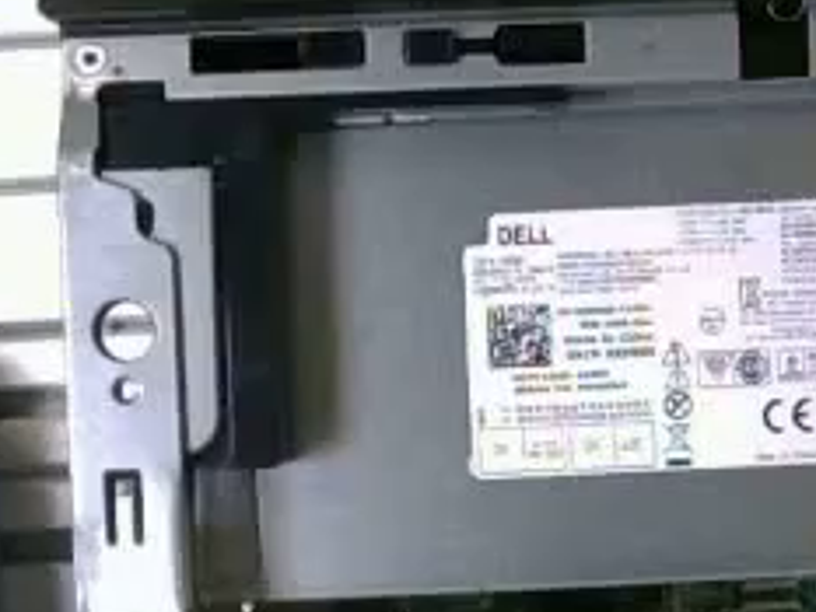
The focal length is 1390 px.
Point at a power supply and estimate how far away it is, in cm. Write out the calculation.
Position in the image: (628, 396)
Edges: (634, 101), (660, 579)
Apparent size = √((660 − 634)² + (579 − 101)²) = 479 px
Real size ≈ 7.7 cm
Depth = focal length × real size / apparent size = 1390 × 7.7 / 479 = 22.3 cm
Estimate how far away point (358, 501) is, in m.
0.222
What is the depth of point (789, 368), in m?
0.223
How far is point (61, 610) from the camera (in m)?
0.377
